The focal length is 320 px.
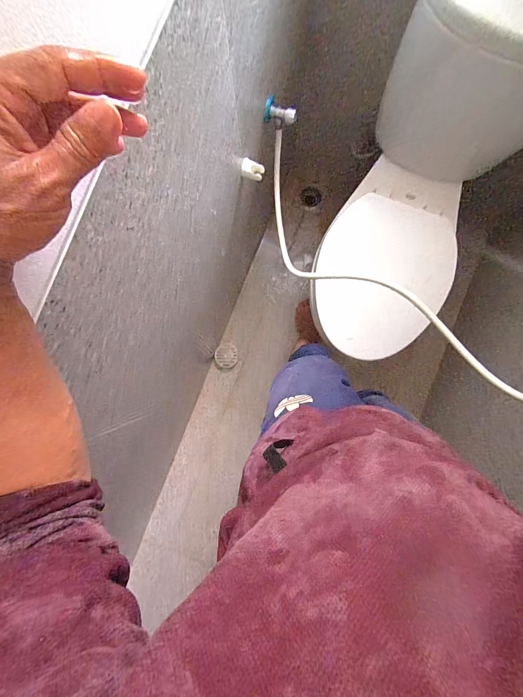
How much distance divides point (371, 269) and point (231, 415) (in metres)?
0.68

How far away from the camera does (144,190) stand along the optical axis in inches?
14.44

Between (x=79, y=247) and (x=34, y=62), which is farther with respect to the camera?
(x=79, y=247)

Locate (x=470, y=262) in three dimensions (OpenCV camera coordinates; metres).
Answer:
(0.573, -0.237, 0.869)

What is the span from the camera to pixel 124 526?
1.04 m

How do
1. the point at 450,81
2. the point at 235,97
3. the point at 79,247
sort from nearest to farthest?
the point at 79,247
the point at 235,97
the point at 450,81

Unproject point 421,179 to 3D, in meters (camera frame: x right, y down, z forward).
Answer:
(0.397, -0.420, 0.787)

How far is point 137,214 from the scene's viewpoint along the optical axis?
1.219 feet

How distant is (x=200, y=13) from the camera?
0.34m

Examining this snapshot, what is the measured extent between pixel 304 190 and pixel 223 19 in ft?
2.45

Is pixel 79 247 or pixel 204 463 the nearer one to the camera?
pixel 79 247

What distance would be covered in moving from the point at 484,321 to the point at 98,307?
0.90m

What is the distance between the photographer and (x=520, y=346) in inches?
28.86

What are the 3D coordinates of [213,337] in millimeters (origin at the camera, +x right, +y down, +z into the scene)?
(-170, -38, 1113)

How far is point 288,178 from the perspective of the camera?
107.6 cm

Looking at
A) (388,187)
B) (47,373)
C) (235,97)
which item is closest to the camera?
(47,373)

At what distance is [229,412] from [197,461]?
20.5 centimetres

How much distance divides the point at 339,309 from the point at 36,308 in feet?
2.12

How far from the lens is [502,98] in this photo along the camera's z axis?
0.61m

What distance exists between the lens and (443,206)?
793 mm

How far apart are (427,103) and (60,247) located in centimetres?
79.1

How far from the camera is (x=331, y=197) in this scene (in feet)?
3.55
